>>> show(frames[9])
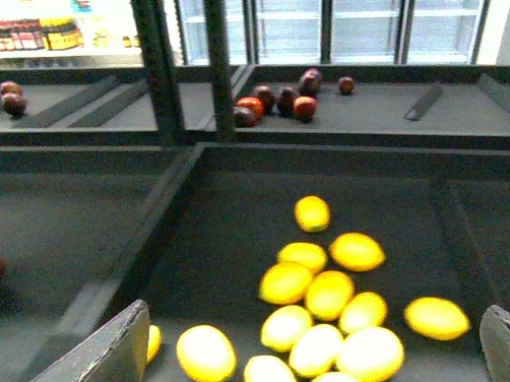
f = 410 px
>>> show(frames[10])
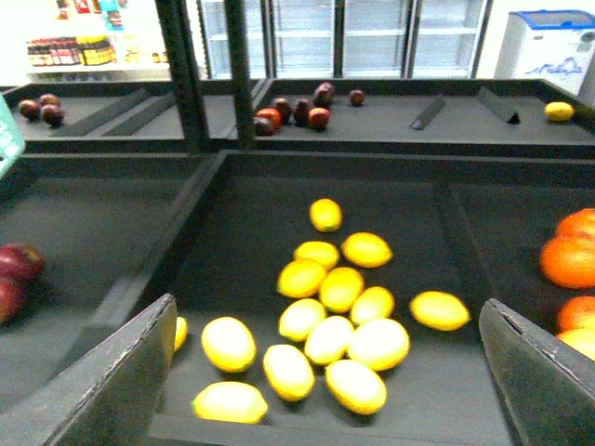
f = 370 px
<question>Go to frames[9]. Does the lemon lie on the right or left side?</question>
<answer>right</answer>
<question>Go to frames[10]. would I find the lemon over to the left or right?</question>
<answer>right</answer>
